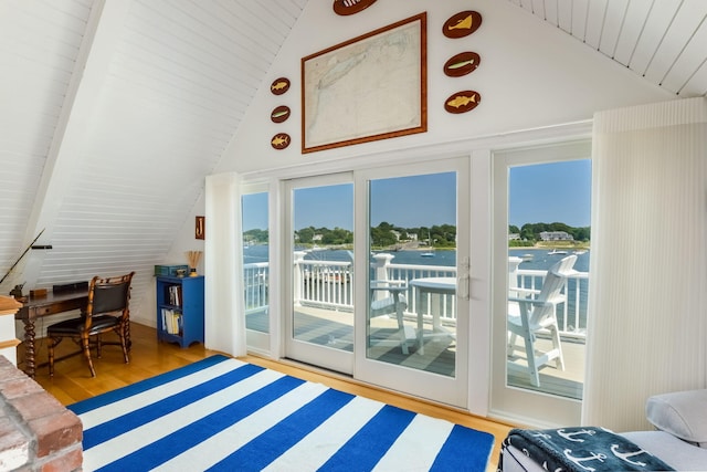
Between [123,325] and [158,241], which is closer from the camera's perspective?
[123,325]

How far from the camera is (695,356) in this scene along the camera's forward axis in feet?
5.27

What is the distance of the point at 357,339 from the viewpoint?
2871 mm

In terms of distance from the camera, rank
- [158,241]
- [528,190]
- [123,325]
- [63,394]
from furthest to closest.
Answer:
[158,241] → [123,325] → [63,394] → [528,190]

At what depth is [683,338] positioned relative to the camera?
163 cm

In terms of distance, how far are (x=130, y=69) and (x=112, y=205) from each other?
1.46 m

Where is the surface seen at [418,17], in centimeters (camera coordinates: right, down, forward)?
(46, -156, 240)

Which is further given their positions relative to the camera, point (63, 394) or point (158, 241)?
point (158, 241)

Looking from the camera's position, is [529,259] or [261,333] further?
[261,333]

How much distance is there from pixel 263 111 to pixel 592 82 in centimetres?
266

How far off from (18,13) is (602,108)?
11.1ft

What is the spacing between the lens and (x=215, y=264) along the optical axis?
11.8 feet

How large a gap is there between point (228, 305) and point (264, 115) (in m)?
1.97

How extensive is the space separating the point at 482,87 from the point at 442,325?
1.69m

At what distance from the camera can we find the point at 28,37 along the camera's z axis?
2.06 m

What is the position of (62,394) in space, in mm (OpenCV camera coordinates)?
(-2273, 1233, 2633)

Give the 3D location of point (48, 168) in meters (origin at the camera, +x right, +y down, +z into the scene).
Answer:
(-2.41, -0.53, 2.66)

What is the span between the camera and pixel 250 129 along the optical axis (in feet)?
11.2

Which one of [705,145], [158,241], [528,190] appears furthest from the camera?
[158,241]

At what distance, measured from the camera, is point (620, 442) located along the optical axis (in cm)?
128

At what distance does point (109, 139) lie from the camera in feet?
9.32

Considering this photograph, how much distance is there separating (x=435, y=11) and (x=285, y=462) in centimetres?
300

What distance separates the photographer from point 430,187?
8.27 feet
